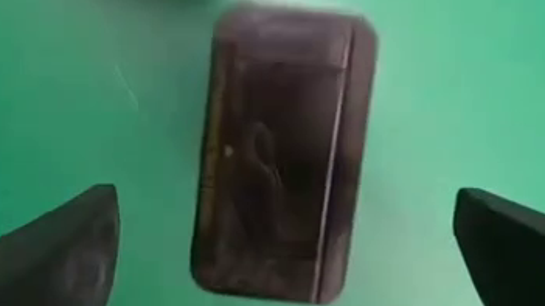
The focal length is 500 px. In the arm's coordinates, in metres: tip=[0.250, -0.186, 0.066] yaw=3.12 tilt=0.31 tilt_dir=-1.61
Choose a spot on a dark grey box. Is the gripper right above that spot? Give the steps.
Dark grey box: at (283, 154)
Spot straight below the gripper: (292, 207)
Offset right in the image ~ -0.003 m
Offset up in the image ~ 0.013 m
Image right, in the arm's axes = (cos(yaw), sin(yaw)) = (cos(3.12), sin(3.12)) = (-1.000, 0.022)
Image up, in the arm's axes = (-sin(yaw), cos(yaw)) = (-0.022, -1.000)
Move = offset right * image right + offset up * image up = -0.003 * (-1.000, 0.022) + 0.013 * (-0.022, -1.000) = (0.003, -0.013) m
Target = tip + move = (0.250, -0.186) + (0.003, -0.013) = (0.253, -0.199) m
Length of the move = sqrt(0.003**2 + (-0.013)**2) = 0.013 m
Lined up (within 0.02 m)? 0.013 < 0.02, so yes
